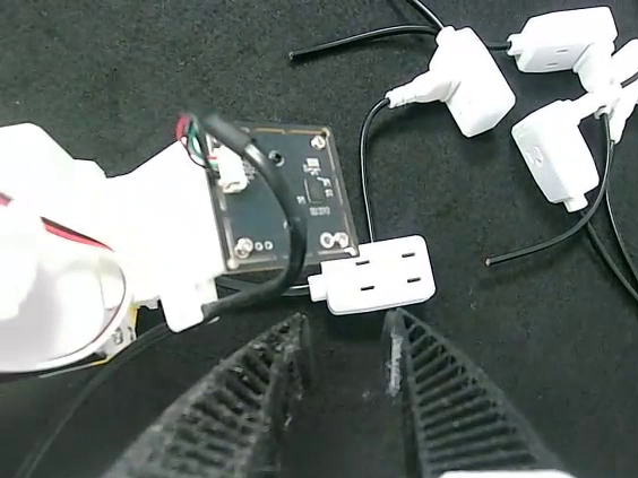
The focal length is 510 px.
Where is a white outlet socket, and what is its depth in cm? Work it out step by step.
Position in the image: (373, 275)
Edges: (310, 288), (430, 266)
Size in pixels = √((430 - 310)² + (288 - 266)²) = 122 px
Actual size ≈ 5.7 cm
Distance = focal length × actual size / size in pixels = 510 × 5.7 / 122 = 23.8 cm
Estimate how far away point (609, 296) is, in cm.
28.2
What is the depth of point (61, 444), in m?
0.217
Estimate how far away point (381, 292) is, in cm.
23.5
